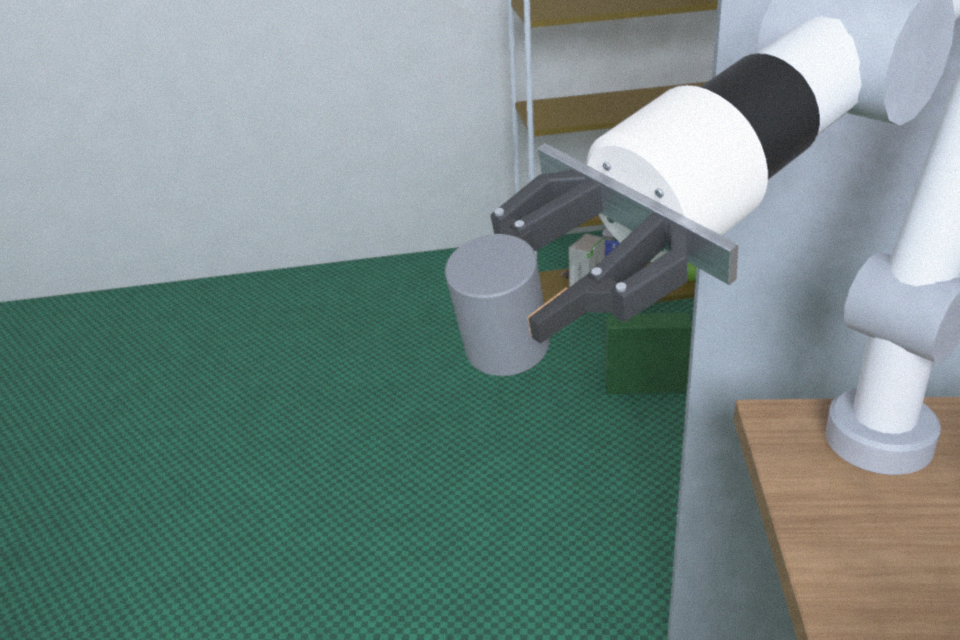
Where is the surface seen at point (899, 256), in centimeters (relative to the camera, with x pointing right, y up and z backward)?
(34.9, 5.3, -75.0)

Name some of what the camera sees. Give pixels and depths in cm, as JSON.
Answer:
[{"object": "cylinder", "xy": [496, 302], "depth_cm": 38.4}]

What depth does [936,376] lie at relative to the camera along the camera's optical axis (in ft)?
3.702

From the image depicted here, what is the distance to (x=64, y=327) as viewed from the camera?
2746 millimetres

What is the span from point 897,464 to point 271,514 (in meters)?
1.497

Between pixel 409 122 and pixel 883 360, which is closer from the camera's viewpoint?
pixel 883 360

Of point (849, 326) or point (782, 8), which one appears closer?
point (782, 8)

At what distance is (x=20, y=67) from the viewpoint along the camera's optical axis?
2.543 m

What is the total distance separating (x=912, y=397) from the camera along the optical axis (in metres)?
0.790

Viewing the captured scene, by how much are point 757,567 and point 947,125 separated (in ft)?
2.630

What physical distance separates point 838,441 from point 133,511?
66.03 inches

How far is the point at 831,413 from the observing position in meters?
0.844

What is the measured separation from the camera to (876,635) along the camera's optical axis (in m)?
0.673

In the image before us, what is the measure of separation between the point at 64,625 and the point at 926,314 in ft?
5.552

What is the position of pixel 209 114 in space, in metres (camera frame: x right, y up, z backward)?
(-0.806, 0.612, -2.688)

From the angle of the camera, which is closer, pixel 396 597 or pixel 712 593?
pixel 712 593

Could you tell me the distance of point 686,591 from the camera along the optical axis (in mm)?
1360

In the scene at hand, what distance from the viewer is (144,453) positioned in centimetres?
221.4
